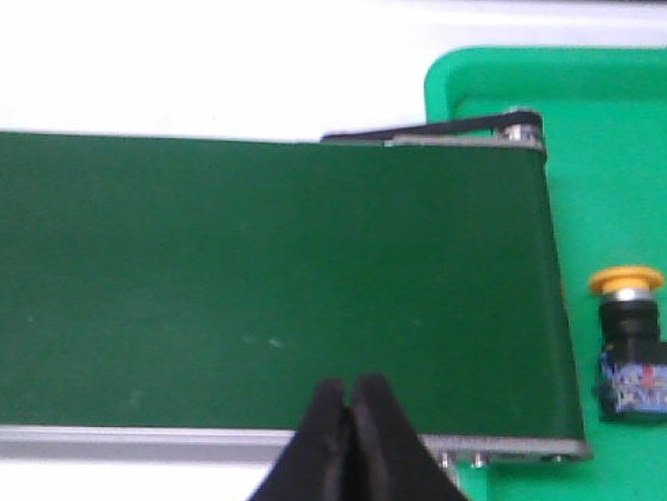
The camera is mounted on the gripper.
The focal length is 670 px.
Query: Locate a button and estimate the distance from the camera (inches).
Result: (633, 344), 13 in
